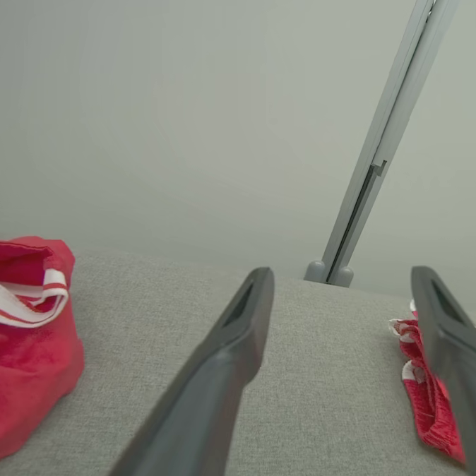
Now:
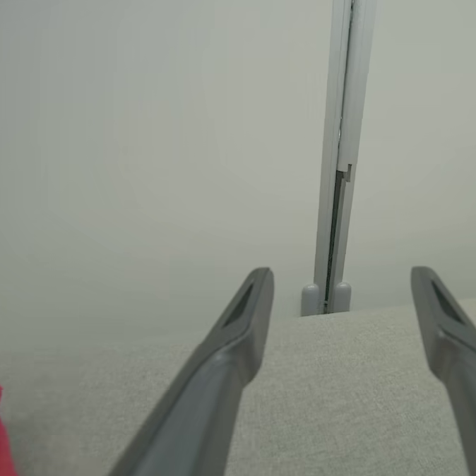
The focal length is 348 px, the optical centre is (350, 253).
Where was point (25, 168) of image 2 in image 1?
[97, 83]
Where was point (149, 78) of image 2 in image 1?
[231, 34]
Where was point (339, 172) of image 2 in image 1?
[373, 166]
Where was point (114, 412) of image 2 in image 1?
[151, 308]
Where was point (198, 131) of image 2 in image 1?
[260, 94]
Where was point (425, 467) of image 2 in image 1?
[401, 417]
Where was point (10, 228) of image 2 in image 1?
[66, 133]
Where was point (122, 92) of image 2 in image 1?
[204, 39]
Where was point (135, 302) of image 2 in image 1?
[157, 232]
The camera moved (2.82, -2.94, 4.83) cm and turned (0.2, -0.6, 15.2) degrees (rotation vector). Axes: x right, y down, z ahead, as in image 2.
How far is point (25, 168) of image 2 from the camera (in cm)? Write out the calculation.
Match in image 1: (97, 83)
Lens distortion: too large to triangulate
Estimated depth ≈ 50.0 cm
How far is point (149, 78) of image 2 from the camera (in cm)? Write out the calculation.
Match in image 1: (231, 34)
Lens distortion: too large to triangulate
Estimated depth ≈ 50.9 cm
